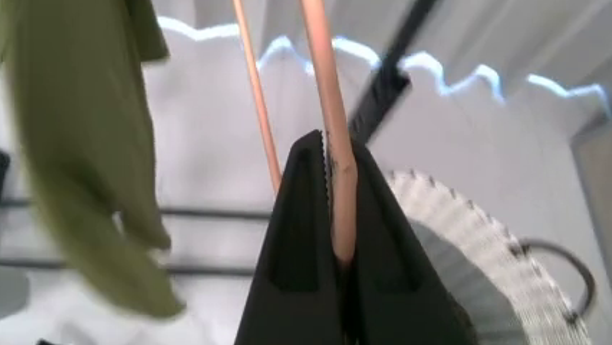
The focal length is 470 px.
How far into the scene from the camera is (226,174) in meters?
1.22

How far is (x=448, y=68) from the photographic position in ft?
4.72

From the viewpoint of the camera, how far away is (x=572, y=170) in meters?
1.48

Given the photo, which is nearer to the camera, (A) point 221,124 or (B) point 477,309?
(B) point 477,309

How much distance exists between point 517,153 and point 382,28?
581 millimetres

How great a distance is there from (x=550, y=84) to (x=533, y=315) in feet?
3.25

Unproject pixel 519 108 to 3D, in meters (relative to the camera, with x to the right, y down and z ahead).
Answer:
(0.693, -0.211, 1.529)

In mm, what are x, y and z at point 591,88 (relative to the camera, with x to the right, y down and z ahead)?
(967, -287, 1594)

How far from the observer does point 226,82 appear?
4.384 feet

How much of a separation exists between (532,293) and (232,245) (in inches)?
26.25

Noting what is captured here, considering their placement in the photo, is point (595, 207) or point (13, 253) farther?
point (595, 207)

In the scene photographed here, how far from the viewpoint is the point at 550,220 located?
1378mm

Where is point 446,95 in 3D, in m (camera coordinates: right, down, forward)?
(0.436, -0.244, 1.466)

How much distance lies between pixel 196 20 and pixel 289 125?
0.41 metres

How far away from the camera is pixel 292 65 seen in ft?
4.58

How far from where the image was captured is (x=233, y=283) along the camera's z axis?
1.12 m

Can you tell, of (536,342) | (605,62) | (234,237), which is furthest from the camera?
(605,62)

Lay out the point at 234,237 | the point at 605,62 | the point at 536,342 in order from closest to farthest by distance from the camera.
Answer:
the point at 536,342, the point at 234,237, the point at 605,62

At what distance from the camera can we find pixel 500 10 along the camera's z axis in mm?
1196

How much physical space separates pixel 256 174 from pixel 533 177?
2.787ft

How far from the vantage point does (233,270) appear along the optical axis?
112.8 cm

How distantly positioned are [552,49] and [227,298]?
1.12 m

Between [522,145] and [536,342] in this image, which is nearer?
[536,342]
